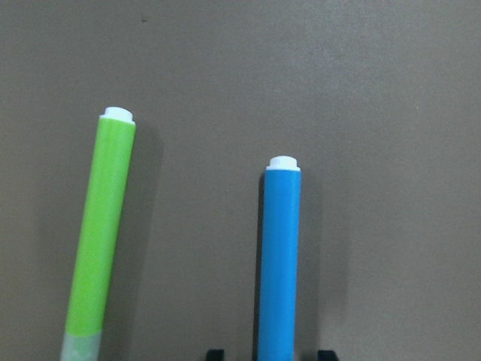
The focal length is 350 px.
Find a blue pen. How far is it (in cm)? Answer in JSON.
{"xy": [282, 173], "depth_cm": 14.9}
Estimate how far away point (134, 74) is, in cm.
16.2
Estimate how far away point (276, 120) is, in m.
0.162
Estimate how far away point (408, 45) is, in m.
0.165
